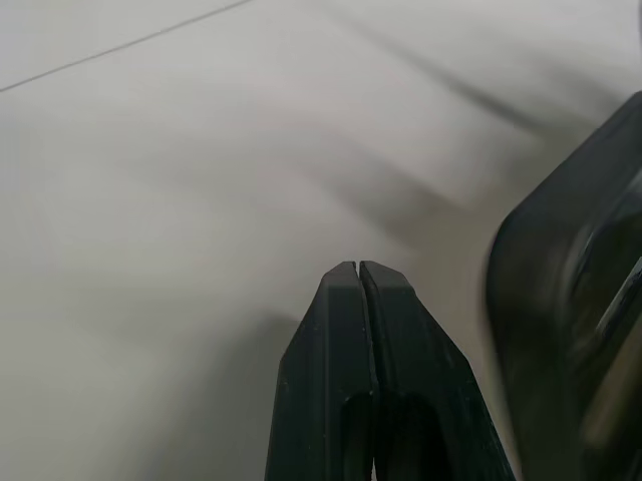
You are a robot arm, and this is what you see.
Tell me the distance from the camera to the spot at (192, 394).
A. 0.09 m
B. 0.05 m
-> A. 0.09 m
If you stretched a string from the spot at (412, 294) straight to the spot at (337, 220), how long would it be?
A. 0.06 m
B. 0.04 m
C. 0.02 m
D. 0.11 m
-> A. 0.06 m
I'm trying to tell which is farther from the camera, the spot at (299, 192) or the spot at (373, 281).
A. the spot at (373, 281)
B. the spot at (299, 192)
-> B. the spot at (299, 192)
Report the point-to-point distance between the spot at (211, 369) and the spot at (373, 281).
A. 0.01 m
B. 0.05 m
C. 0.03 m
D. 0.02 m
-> B. 0.05 m
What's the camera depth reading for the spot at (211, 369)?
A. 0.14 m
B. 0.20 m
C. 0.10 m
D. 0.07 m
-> C. 0.10 m
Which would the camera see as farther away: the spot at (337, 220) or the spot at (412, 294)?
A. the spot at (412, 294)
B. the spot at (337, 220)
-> B. the spot at (337, 220)
